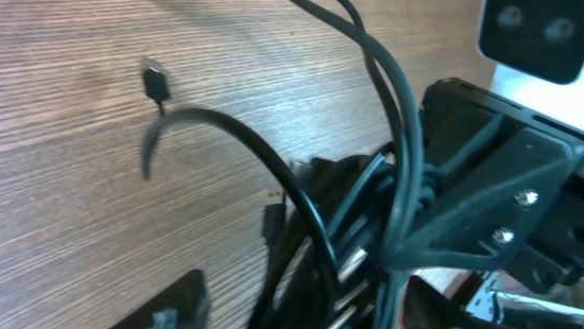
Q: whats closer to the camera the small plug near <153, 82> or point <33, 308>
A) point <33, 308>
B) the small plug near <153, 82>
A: A
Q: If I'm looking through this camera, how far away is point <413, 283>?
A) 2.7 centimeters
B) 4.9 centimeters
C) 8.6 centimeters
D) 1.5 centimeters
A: C
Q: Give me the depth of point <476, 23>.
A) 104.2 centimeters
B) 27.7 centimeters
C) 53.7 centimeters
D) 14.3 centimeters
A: C
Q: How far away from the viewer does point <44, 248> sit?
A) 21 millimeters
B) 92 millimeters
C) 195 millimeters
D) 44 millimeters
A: C
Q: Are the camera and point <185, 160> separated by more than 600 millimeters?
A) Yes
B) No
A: B
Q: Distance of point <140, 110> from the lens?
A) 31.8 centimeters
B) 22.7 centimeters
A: B
